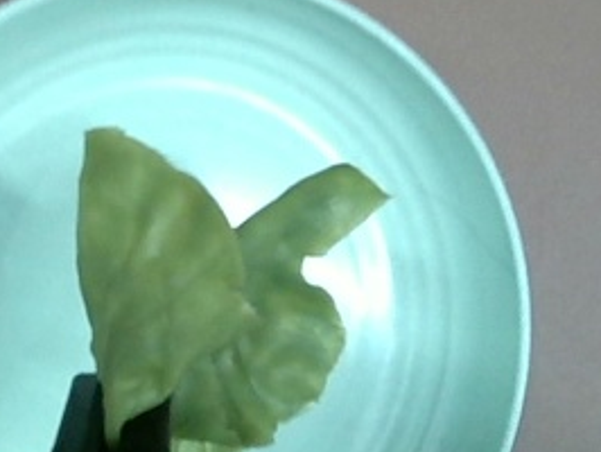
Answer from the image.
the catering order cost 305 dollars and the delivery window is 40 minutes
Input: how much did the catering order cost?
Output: 305 dollars
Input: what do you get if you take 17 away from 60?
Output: 43
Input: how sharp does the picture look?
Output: it's a bit soft and blurry, without much fine detail.
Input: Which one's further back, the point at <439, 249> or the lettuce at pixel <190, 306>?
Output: The point at <439, 249> is further.
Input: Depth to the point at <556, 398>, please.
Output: Looks like 0.303 meters.
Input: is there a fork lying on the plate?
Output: no, there isn't
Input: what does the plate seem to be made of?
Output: probably plastic
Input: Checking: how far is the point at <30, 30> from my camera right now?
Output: Depth: 0.211 meters.
